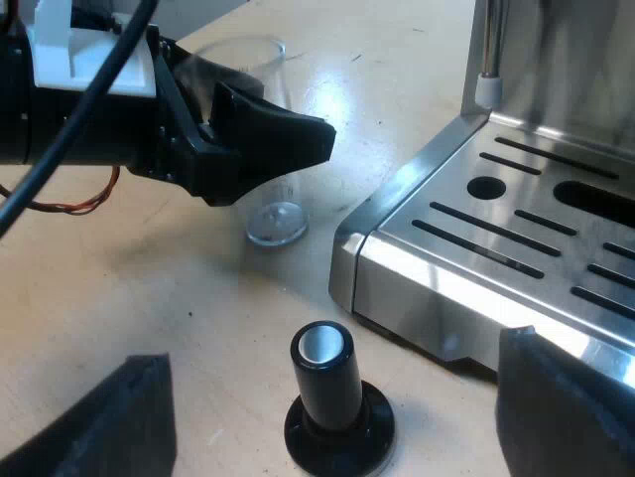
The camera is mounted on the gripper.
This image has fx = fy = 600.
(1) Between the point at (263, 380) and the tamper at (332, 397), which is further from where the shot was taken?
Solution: the point at (263, 380)
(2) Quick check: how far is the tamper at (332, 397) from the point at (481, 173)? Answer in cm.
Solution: 14.5 centimeters
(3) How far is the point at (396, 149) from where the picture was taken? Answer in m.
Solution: 0.431 meters
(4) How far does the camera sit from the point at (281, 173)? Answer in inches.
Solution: 12.0 inches
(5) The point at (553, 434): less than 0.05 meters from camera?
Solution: no
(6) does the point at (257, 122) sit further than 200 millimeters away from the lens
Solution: yes
